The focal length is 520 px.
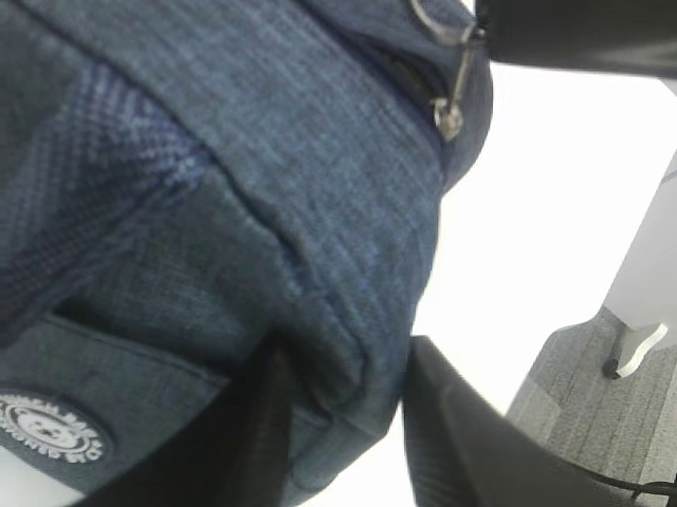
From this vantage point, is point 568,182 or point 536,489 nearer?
point 536,489

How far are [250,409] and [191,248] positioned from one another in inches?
1.40

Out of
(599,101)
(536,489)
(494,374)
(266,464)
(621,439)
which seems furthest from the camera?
(621,439)

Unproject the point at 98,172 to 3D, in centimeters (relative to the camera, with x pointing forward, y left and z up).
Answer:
(9.2, 4.2, 1.1)

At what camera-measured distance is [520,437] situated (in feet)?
0.254

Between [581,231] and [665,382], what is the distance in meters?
1.367

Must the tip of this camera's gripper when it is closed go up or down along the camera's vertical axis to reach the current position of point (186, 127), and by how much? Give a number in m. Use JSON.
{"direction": "up", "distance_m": 0.055}

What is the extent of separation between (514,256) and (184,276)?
0.323m

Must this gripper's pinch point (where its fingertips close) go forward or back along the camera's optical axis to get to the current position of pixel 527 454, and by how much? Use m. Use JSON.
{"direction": "back", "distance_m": 0.047}

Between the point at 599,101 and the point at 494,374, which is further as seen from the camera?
the point at 599,101

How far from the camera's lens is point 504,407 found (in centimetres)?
32.3

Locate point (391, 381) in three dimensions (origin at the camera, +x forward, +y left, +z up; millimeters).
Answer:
(109, -11, -30)

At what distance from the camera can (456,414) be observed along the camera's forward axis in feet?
0.274

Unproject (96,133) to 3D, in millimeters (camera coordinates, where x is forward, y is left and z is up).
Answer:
(89, 41, 18)

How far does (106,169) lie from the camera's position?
0.091 m

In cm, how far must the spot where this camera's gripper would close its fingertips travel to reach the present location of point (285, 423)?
2.2

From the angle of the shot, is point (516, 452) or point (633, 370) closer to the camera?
point (516, 452)

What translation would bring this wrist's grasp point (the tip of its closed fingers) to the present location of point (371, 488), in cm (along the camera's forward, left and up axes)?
(14.5, -1.4, -9.2)

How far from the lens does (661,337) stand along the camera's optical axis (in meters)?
1.438

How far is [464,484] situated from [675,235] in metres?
1.447

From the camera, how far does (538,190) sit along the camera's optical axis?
0.438 metres

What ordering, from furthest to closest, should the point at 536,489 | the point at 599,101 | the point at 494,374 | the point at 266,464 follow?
the point at 599,101 → the point at 494,374 → the point at 266,464 → the point at 536,489

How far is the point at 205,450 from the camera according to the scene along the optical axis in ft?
0.241

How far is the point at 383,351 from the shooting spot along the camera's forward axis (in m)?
0.106

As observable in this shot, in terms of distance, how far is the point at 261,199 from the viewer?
0.098m

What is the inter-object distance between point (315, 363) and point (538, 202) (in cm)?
36.7

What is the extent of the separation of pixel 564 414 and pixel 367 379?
1.383m
